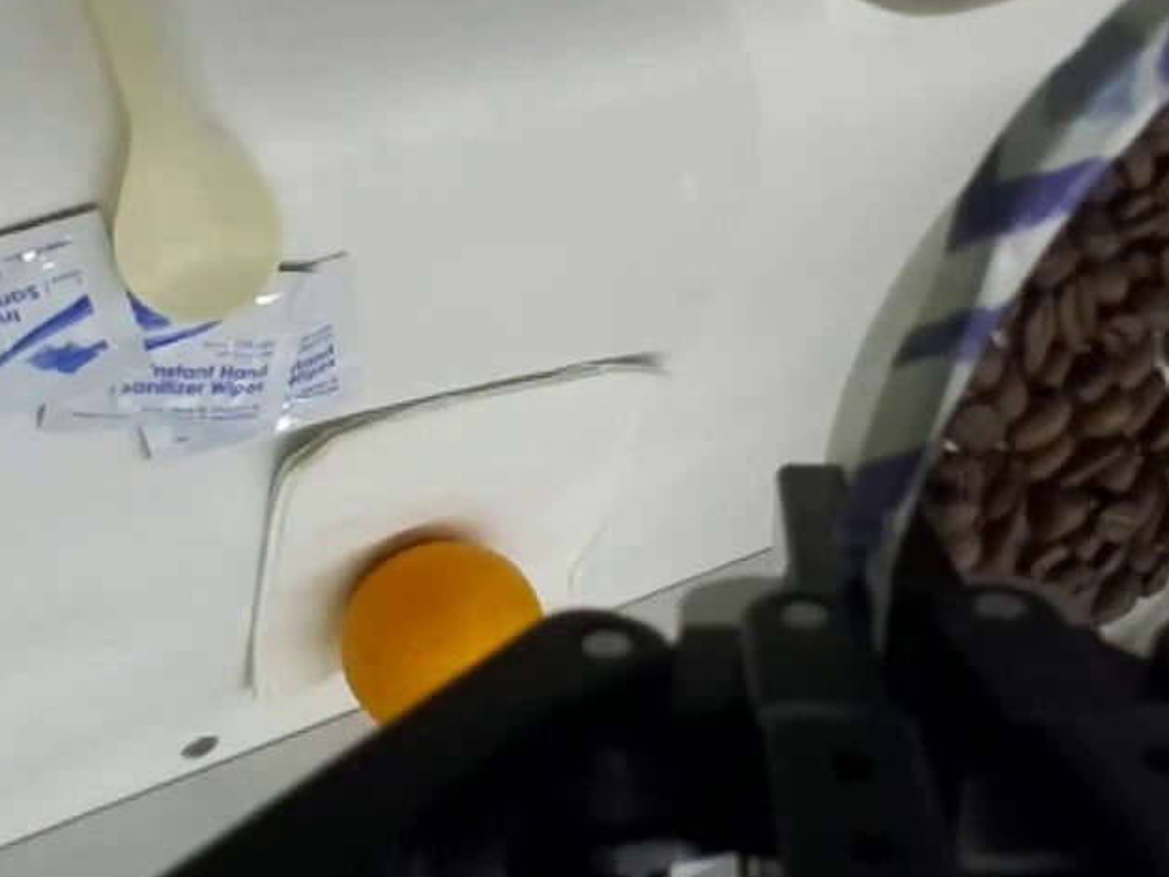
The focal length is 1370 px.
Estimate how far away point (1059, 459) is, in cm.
18.8
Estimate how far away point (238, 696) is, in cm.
44.5
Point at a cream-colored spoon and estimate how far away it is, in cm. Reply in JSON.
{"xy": [195, 201], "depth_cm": 28.6}
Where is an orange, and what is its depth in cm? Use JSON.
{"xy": [444, 599], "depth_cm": 40.9}
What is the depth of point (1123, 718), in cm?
10.3
